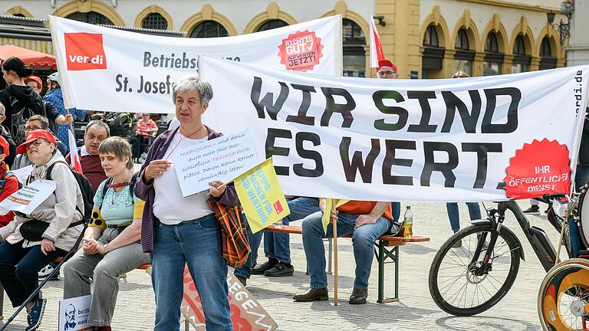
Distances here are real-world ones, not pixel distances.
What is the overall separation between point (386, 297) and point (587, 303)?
255 cm

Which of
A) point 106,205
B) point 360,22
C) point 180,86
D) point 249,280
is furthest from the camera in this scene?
point 360,22

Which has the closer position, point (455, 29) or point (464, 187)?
point (464, 187)

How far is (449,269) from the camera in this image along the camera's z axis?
7965 mm

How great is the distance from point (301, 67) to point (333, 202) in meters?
2.50

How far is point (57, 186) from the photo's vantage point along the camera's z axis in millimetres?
7562

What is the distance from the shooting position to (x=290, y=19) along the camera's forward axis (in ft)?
125

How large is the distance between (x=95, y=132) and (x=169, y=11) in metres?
31.4

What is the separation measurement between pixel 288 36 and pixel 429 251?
2.91 m

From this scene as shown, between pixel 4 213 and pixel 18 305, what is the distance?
0.67 metres

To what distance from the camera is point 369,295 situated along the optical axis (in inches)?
355

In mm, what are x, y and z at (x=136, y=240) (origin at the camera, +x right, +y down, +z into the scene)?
(-1060, 503, 7086)

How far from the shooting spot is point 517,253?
8.09 m

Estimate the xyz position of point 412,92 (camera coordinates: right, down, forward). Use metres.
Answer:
(0.87, -0.54, 7.78)

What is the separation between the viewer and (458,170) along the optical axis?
7645 millimetres

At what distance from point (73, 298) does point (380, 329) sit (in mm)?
2235

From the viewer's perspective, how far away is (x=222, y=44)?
1100 cm

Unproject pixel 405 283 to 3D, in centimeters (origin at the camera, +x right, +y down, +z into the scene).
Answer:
(102, 108, 967)

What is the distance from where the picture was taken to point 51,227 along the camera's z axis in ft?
24.7

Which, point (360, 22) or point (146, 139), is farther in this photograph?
point (360, 22)

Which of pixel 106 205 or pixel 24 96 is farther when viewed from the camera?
pixel 24 96

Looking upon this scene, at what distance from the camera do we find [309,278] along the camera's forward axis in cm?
985

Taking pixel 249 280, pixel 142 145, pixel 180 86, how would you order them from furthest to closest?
pixel 142 145 > pixel 249 280 > pixel 180 86
